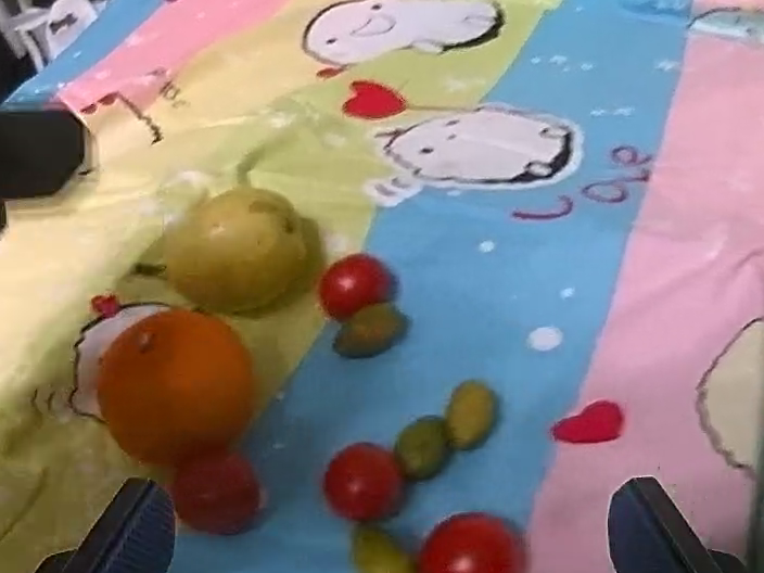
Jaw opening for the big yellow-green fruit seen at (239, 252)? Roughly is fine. Approximately 7 cm.
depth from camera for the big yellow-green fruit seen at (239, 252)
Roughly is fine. That's 29 cm.
